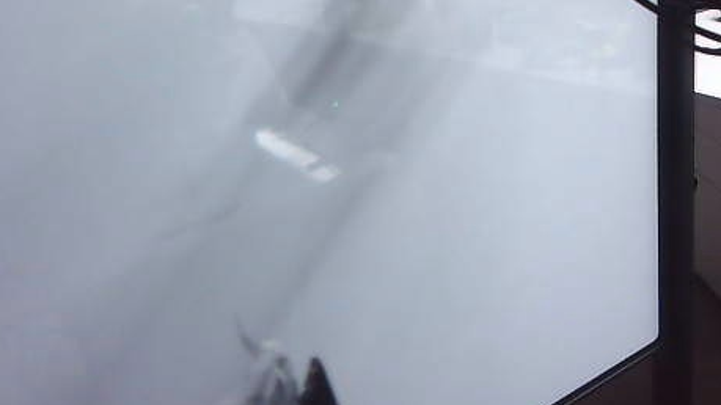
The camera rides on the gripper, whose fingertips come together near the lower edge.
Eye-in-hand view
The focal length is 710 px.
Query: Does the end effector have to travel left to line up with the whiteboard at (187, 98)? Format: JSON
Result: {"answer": true}
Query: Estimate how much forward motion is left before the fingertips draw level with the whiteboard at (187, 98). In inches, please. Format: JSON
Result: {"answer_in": 13.3}
